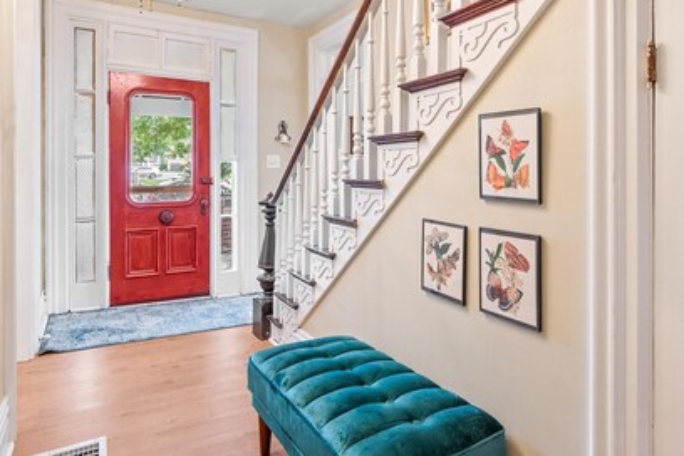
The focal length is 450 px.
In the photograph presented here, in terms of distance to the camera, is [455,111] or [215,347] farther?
[215,347]

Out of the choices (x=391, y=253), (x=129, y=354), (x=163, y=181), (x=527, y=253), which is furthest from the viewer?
(x=163, y=181)

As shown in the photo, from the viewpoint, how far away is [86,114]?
3612mm

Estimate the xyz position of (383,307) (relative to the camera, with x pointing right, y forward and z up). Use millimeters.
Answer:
(176, 2126, -355)

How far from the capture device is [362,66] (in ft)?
7.40

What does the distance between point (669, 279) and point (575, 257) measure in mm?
206

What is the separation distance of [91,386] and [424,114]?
2360mm

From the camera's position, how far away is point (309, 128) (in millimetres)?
2591

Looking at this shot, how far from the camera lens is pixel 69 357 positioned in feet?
9.44

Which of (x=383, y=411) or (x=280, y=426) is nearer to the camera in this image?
(x=383, y=411)

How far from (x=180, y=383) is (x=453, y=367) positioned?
166 cm

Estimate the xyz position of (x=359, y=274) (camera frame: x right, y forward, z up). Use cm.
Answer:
(8, 229, -22)

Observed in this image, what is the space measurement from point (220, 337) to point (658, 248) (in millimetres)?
2844

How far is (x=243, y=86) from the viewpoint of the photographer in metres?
4.31

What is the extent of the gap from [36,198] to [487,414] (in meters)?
3.03

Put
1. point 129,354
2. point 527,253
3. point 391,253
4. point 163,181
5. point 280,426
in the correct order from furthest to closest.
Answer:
point 163,181, point 129,354, point 391,253, point 280,426, point 527,253

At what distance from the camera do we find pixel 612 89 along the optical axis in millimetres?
1156

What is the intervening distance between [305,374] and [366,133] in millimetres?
1105

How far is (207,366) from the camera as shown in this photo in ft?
9.39

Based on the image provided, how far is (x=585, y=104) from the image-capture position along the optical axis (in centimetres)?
122

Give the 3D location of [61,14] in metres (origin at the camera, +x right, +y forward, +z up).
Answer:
(-2.34, 3.37, 1.78)

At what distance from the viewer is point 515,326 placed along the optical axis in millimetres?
1488

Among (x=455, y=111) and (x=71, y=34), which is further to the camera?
(x=71, y=34)
